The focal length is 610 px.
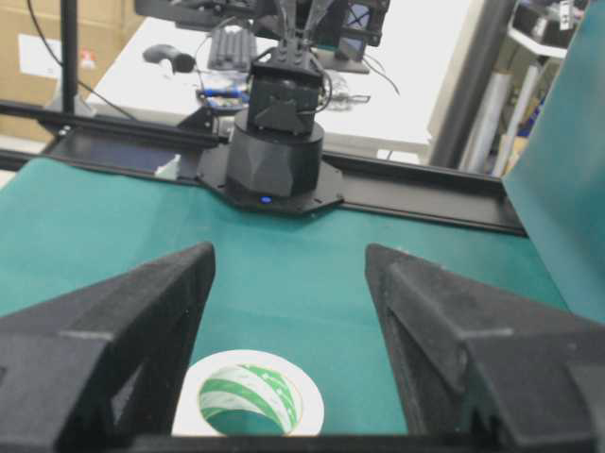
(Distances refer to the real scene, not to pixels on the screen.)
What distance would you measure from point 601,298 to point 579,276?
0.057 meters

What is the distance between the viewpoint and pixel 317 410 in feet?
1.488

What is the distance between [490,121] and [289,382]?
11.063ft

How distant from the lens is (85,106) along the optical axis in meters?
1.064

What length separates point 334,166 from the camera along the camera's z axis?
1.033 metres

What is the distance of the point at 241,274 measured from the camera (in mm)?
689

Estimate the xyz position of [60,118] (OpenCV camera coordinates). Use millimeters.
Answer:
(-395, -196, 1024)

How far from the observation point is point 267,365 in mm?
491

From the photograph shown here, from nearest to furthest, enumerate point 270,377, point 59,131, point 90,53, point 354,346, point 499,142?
point 270,377, point 354,346, point 59,131, point 90,53, point 499,142

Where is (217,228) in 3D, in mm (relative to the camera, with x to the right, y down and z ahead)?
(-101, -9, 770)

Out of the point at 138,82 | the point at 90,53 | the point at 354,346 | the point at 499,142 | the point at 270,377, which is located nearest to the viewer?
the point at 270,377

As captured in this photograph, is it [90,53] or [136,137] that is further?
[90,53]

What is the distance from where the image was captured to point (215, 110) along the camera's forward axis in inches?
44.86

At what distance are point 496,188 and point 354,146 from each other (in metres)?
0.412

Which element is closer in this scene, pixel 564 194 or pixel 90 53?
pixel 564 194

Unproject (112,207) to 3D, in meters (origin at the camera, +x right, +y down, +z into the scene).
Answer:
(-0.235, -0.036, 0.775)

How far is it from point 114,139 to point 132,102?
1.185ft

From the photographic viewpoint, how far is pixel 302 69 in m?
0.813

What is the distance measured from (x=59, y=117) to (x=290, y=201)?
45.3cm

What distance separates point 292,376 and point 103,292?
0.395 m

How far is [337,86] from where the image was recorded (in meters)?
1.631

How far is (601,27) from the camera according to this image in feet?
2.730
